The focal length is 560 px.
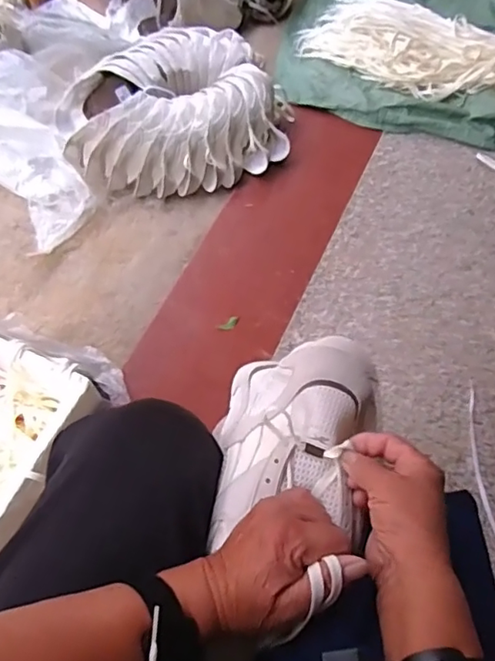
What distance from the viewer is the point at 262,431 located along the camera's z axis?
458mm

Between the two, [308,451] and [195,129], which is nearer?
[308,451]

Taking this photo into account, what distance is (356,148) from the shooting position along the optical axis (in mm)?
1192

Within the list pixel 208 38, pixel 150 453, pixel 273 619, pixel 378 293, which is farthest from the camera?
pixel 208 38

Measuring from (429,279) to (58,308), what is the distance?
69.8 cm

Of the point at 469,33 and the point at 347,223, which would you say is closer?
the point at 347,223

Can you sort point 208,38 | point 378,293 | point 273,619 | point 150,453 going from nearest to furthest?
point 273,619 → point 150,453 → point 378,293 → point 208,38

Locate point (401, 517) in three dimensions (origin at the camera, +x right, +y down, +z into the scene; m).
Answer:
(0.102, 0.124, 0.363)

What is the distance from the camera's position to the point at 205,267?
101.9cm

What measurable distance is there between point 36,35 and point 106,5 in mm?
182

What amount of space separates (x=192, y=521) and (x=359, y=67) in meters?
1.17

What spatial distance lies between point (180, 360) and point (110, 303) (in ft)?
0.61

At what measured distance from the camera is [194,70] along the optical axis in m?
1.15

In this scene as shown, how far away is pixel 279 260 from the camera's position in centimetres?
104.6

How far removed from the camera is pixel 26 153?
1101 millimetres

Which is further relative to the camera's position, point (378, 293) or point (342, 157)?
point (342, 157)

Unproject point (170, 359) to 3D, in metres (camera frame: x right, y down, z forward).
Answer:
(-0.129, 0.049, 0.932)

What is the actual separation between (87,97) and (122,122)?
17.3 centimetres

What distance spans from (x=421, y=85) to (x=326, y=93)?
228 mm

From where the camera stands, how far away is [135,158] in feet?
3.49

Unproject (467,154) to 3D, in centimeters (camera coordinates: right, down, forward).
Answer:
(48.1, -38.3, 121.5)

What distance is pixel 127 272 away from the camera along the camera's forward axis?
1.04 metres

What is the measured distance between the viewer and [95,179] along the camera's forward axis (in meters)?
1.07
